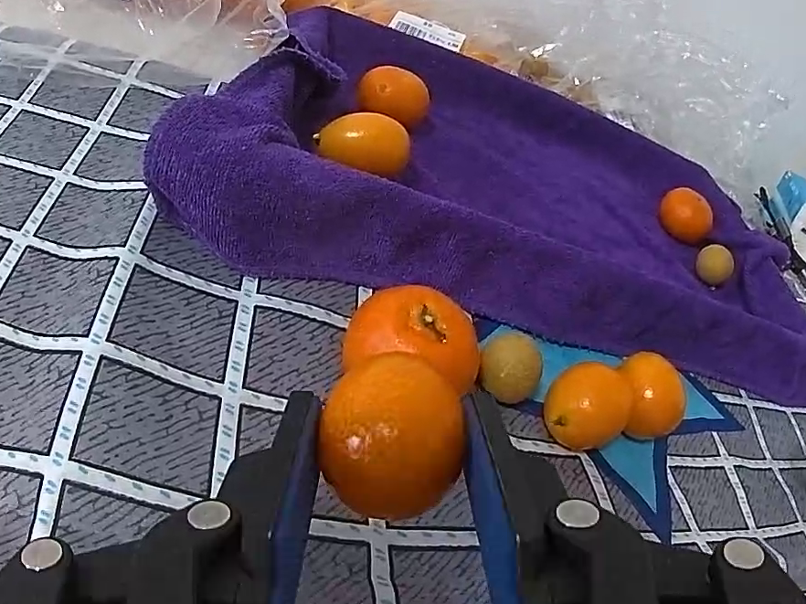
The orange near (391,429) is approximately 28 mm in width.
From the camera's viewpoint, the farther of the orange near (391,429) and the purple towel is the purple towel.
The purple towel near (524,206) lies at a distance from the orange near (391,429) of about 220 mm.
